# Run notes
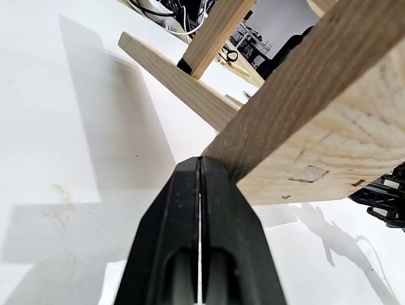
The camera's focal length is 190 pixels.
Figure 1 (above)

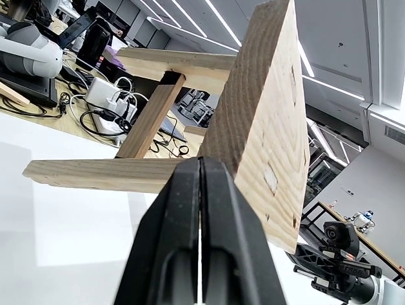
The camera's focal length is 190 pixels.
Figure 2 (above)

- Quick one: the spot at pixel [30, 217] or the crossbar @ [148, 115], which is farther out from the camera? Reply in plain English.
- Farther: the spot at pixel [30, 217]
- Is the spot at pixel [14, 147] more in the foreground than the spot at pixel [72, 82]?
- Yes
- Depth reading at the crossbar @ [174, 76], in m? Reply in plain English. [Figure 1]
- 0.170 m or so.
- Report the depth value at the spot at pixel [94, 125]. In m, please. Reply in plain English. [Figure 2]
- That's 0.522 m.
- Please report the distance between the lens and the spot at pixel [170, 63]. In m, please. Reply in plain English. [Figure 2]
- The camera is 0.199 m from the spot at pixel [170, 63].
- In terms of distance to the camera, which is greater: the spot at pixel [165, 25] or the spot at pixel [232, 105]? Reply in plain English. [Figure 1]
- The spot at pixel [165, 25] is the more distant one.
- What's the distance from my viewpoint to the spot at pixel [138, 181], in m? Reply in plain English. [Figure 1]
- Approximately 0.145 m.
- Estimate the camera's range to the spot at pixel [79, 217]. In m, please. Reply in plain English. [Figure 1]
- It's 0.106 m away.
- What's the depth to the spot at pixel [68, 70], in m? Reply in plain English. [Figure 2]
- About 0.679 m.
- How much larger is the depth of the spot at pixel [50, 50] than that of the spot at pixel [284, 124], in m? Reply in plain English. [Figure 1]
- Just about 0.099 m.
